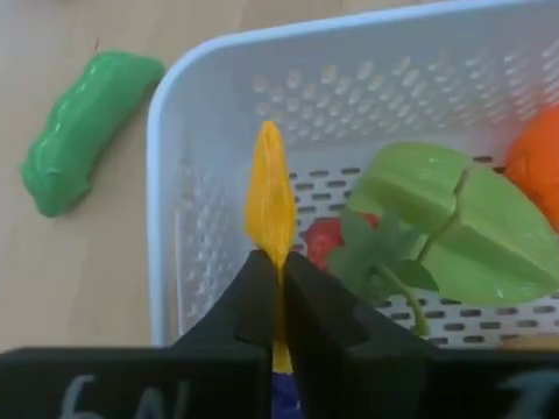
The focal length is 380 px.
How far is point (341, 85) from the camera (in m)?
0.122
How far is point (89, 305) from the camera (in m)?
0.189
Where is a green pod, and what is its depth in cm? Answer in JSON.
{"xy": [89, 114], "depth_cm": 16.9}
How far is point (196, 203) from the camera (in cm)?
12.2
